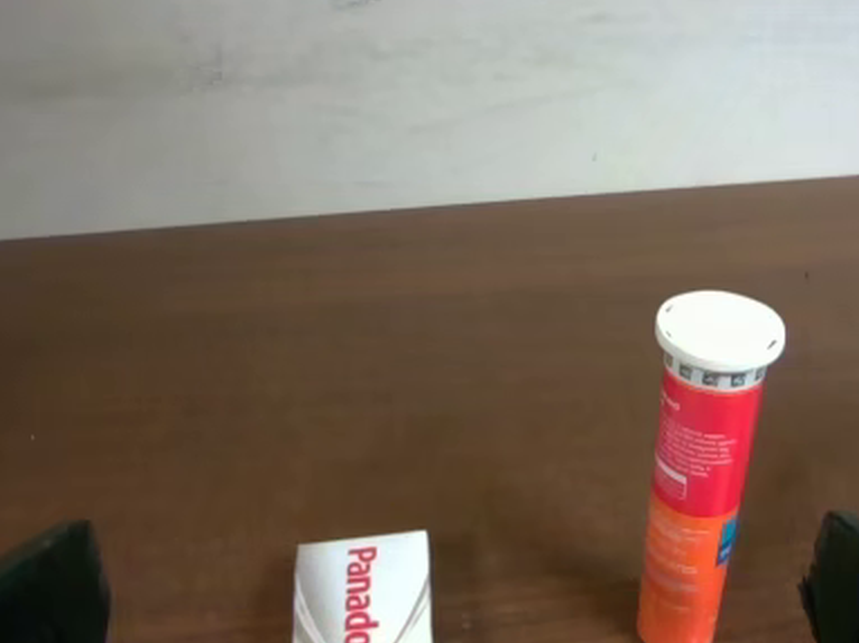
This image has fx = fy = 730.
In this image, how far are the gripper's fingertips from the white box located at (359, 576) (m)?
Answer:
0.183 meters
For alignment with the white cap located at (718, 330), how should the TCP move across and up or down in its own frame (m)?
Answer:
right by 0.071 meters; down by 0.024 meters
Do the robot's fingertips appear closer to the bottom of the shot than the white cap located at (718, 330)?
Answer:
yes
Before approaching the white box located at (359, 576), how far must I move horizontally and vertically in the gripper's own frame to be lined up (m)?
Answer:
left by 0.037 meters; down by 0.134 meters
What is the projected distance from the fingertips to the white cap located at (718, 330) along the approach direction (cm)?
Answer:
10.5 centimeters
